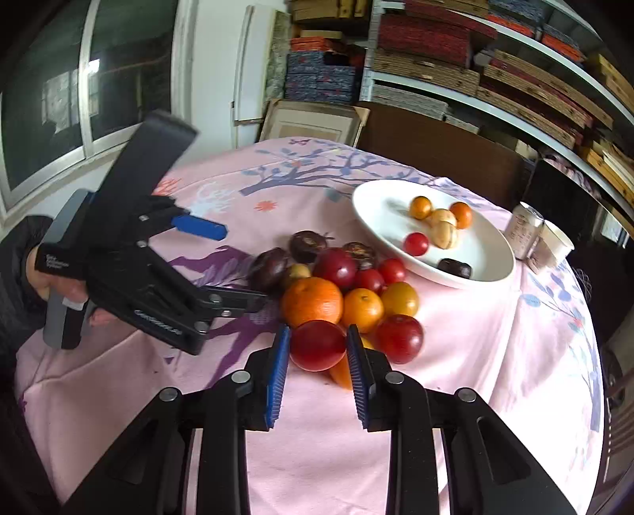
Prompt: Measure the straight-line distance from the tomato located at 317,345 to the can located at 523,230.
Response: Approx. 40.5 centimetres

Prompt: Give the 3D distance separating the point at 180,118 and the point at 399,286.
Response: Approx. 146.4 centimetres

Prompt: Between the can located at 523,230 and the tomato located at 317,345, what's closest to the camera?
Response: The tomato

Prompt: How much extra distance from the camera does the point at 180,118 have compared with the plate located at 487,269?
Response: Approx. 74.1 centimetres

